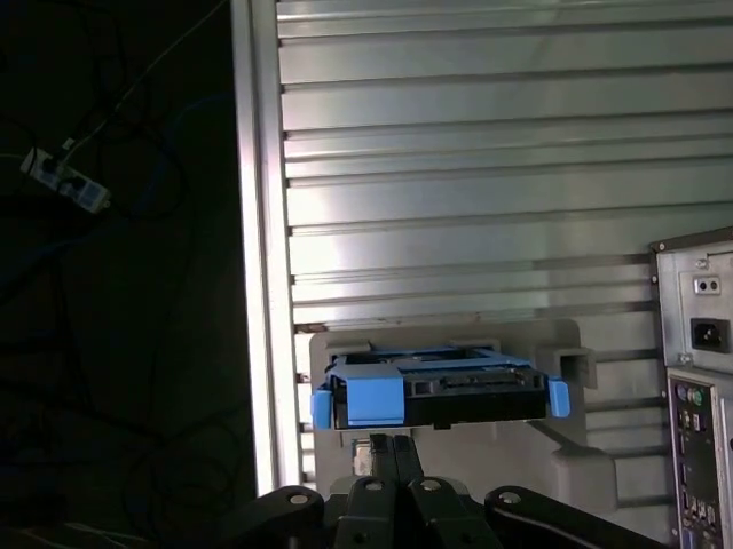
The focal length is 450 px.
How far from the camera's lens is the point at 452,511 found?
0.10m

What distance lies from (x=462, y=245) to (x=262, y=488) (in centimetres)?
25.4

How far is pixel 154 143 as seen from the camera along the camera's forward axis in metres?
1.20

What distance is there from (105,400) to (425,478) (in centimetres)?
127.9

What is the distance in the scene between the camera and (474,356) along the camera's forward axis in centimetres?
29.5

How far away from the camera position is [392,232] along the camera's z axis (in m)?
0.37

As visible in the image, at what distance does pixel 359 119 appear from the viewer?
0.37 m

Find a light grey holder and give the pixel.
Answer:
(561, 452)

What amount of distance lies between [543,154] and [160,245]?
106.4 centimetres

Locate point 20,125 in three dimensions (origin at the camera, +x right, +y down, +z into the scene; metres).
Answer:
(-0.910, -0.409, 1.176)

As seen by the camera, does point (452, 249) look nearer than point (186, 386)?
Yes

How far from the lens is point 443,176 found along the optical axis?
0.37 metres

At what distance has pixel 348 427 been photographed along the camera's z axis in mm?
211

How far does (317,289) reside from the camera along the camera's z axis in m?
0.37

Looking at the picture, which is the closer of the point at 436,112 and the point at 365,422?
the point at 365,422

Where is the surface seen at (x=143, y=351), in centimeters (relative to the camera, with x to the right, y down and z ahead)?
(-57.9, 18.5, 117.1)

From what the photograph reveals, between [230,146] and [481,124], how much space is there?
978 millimetres

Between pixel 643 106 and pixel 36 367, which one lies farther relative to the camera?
pixel 36 367

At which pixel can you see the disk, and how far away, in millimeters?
(441,390), 212 millimeters
